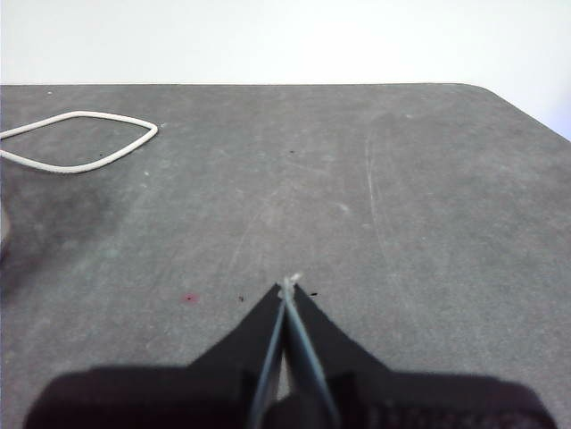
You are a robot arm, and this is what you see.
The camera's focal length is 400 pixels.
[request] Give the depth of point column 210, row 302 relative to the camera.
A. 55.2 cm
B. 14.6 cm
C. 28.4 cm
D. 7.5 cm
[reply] C
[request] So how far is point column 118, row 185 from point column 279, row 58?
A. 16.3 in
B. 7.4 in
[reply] A
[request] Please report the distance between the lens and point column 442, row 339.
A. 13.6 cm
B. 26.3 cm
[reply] B
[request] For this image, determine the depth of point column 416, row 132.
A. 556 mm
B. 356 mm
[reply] A
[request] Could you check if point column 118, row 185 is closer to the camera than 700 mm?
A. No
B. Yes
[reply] B
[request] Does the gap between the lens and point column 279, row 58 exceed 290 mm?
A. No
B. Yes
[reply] B
